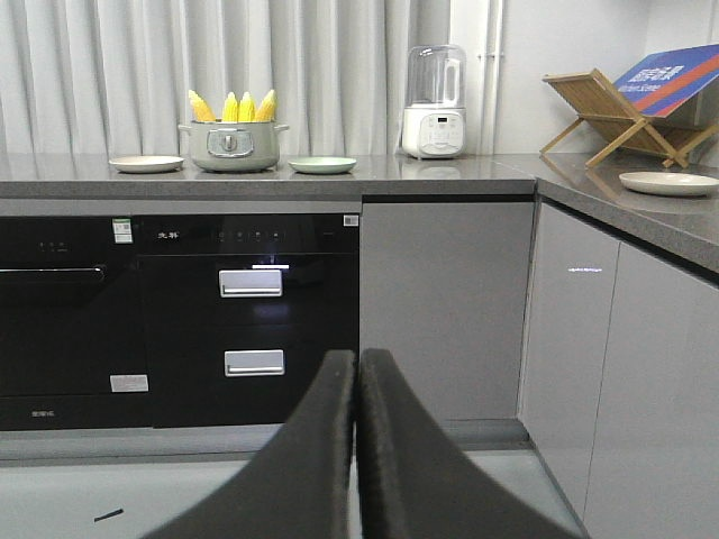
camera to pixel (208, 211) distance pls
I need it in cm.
It's roughly 143.9 centimeters from the lens.
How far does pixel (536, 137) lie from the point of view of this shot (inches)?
It's about 81.0 inches away.
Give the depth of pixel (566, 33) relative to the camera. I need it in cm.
Roughly 196.0 centimeters.
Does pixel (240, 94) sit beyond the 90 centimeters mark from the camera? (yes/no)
Yes
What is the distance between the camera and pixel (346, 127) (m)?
Around 2.023 meters.
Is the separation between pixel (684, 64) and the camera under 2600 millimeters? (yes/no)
Yes
